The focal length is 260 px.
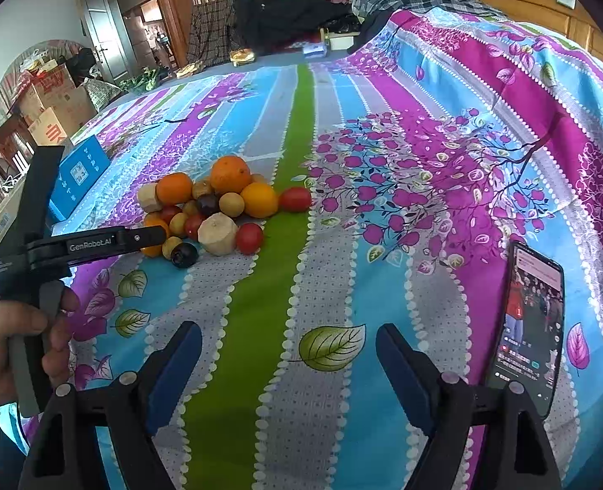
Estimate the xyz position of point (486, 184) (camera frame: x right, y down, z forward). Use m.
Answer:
(0.202, -0.068, 0.220)

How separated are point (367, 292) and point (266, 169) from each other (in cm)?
20.3

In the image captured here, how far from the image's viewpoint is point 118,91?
4.714ft

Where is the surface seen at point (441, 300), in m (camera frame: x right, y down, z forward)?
(0.107, 0.041, 0.170)

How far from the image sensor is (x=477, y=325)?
5.92 inches

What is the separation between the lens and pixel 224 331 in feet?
0.58

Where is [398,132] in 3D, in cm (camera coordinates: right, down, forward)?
(15.0, -17.2, 34.6)

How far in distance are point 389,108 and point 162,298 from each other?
0.47 meters

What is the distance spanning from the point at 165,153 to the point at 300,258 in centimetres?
35.6

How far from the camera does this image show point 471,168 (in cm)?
24.4

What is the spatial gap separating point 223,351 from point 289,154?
0.854 feet

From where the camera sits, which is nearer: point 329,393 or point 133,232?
point 329,393

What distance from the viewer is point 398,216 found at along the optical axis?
0.23 metres

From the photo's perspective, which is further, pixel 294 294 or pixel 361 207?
pixel 361 207

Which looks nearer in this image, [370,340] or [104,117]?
[370,340]

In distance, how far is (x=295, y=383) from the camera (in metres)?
0.14

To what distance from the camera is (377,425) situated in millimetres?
120

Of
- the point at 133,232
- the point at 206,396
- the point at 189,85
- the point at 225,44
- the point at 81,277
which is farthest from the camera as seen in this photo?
the point at 225,44

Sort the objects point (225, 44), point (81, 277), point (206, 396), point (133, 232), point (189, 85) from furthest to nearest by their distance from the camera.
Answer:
point (225, 44) → point (189, 85) → point (81, 277) → point (133, 232) → point (206, 396)

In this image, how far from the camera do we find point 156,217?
0.849ft

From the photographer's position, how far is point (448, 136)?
338 mm

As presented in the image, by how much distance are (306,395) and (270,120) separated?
41.8 centimetres

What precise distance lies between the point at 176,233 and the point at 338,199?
17.1cm
